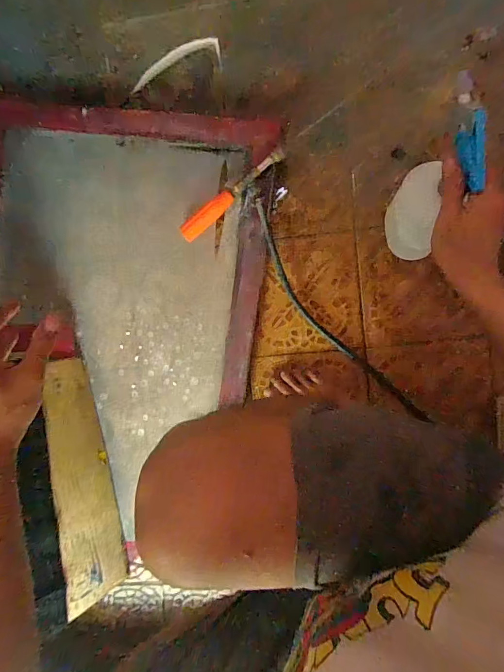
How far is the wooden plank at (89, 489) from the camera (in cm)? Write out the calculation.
Edge pixels: (65, 359), (95, 604)
True size ≈ 40.3 cm
Size in the image = √((95 - 65)² + (604 - 359)²) = 247 px
Focal length ≈ 390 px
Depth = focal length · true size / size in the image = 390 · 40.3 / 247 = 63.6 cm
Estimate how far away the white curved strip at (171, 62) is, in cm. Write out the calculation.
Edge pixels: (130, 91), (221, 65)
True size ≈ 16.3 cm
Size in the image = √((221 - 130)² + (91 - 65)²) = 95 px
Depth = focal length · true size / size in the image = 390 · 16.3 / 95 = 66.9 cm
